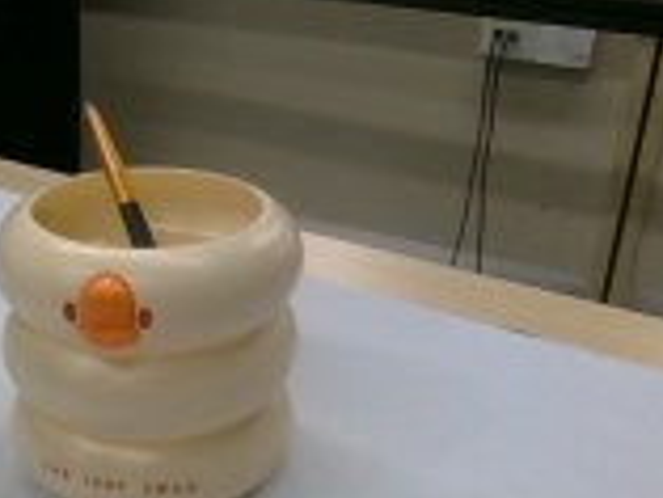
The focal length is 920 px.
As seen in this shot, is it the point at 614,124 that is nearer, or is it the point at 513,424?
the point at 513,424

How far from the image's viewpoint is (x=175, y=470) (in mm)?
289

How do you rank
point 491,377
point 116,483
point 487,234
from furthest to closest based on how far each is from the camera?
point 487,234 → point 491,377 → point 116,483

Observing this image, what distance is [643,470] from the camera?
1.160 ft

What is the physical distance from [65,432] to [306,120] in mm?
1439

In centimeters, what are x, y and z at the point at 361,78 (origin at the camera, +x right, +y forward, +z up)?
(4.7, 162.7, 29.2)

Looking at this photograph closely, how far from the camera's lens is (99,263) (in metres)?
0.26

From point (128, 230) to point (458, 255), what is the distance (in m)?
1.36

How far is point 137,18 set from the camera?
178.0 cm

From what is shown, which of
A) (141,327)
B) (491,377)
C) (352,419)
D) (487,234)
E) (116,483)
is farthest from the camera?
(487,234)

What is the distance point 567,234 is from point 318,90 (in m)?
0.50

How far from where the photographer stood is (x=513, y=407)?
0.39 metres

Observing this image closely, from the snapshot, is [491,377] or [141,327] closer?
[141,327]

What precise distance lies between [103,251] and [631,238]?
140.0 cm

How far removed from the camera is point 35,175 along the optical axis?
27.44 inches

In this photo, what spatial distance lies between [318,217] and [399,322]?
130.0cm

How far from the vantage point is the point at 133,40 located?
1.80 metres

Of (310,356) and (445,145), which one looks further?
(445,145)

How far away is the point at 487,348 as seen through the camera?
0.44 meters

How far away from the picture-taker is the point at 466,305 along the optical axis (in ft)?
1.70

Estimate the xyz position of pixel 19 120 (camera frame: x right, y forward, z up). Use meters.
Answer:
(-0.523, 1.516, 0.214)

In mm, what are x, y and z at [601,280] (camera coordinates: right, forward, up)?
(451, 1590, -57)

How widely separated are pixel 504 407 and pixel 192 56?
1473 millimetres
